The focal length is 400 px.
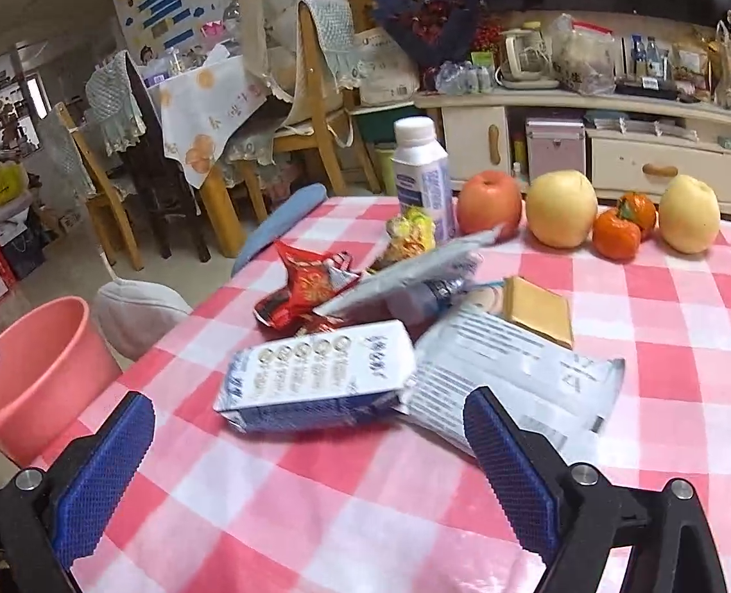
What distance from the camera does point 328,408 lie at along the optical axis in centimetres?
22.9

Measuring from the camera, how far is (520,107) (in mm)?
1233

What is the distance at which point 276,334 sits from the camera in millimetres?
352

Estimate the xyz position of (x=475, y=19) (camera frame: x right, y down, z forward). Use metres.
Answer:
(0.456, -1.028, 1.182)

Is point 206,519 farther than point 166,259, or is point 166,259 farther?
point 166,259

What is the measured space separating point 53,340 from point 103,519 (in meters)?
0.479

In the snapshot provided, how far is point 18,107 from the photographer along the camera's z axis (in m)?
2.494

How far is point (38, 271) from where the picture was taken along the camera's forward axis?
2.204 m

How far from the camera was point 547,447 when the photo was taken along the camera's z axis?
83 millimetres

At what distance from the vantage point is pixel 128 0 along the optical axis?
1769mm

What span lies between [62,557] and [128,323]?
498mm

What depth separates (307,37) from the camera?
1.128 meters

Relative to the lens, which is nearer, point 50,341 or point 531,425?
point 531,425

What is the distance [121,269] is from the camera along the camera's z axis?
177.0cm

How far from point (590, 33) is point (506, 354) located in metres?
1.329

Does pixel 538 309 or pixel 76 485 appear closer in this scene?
pixel 76 485

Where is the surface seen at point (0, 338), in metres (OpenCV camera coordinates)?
(-0.462, 0.060, 0.342)

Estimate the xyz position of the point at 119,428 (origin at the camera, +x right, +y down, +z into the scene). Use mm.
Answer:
(-61, 35, 82)

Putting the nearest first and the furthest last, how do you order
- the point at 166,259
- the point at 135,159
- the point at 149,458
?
the point at 149,458 → the point at 135,159 → the point at 166,259

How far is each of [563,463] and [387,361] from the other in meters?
0.162

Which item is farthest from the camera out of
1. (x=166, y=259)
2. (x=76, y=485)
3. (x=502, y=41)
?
(x=166, y=259)

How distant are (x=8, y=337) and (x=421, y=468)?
0.512 meters

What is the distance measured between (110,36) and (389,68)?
14.409 ft
